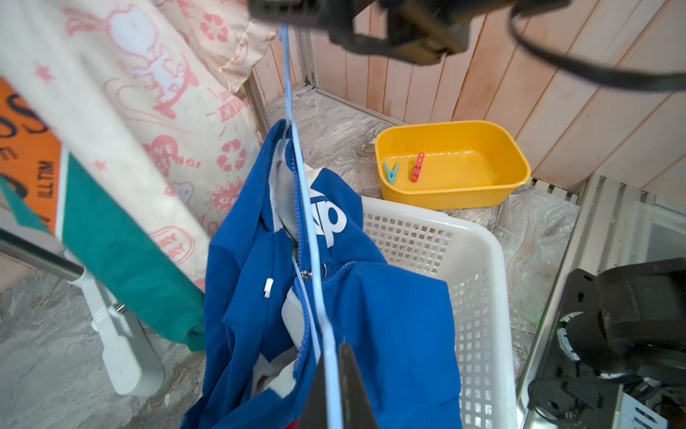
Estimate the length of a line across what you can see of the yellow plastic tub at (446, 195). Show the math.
Real span: about 17.0 cm
Opposite edges: (450, 121), (456, 209)
Apparent span = sqrt((456 - 450)^2 + (209 - 121)^2) = 88 px
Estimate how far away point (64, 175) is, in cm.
14.4
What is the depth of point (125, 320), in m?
0.338
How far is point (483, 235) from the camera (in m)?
0.280
